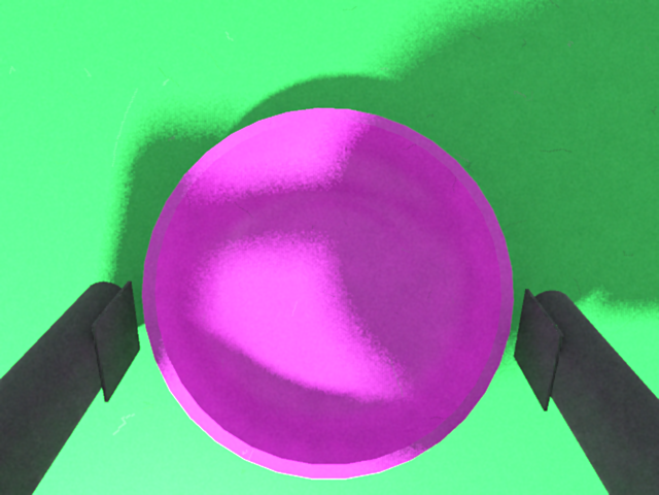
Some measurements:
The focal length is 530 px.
i need the depth for the bowl at (327, 293)
approximately 14.6 centimetres
what is distance of the spot at (136, 239) to the camera
approximately 15.0 centimetres
Using depth, how far is the bowl at (327, 293) from the spot at (554, 87)?
approximately 9.7 centimetres
Which one's further back, the spot at (427, 220) or the spot at (554, 33)?
the spot at (554, 33)
How far would I have to move to get from the spot at (554, 33) to the spot at (612, 85) in a straight line?
approximately 2.5 centimetres
